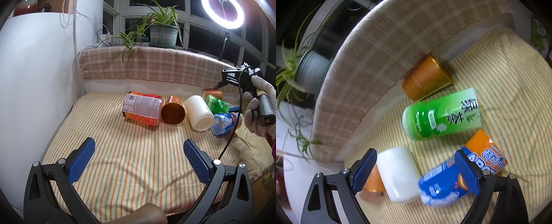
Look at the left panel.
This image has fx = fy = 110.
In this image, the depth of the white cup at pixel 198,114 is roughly 25.2 cm.
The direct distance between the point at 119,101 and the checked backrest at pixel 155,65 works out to 19.6 cm.
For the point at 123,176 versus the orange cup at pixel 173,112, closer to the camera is the point at 123,176.
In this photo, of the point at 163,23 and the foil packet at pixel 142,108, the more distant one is the point at 163,23.
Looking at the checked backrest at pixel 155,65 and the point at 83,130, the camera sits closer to the point at 83,130.
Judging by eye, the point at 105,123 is 30.1 cm from the camera.
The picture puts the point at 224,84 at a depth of 21.8 cm.
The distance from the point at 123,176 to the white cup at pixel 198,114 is 23.6 cm.
